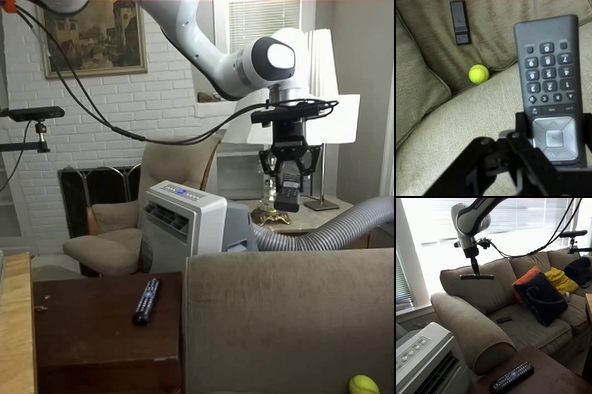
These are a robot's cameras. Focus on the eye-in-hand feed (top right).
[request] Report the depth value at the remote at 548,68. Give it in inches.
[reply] 5.6 in
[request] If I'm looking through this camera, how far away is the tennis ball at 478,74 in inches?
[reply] 24.8 in
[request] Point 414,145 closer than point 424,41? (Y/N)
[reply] Y
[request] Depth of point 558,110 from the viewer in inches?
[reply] 5.6 in
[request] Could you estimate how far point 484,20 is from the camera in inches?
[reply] 24.8 in
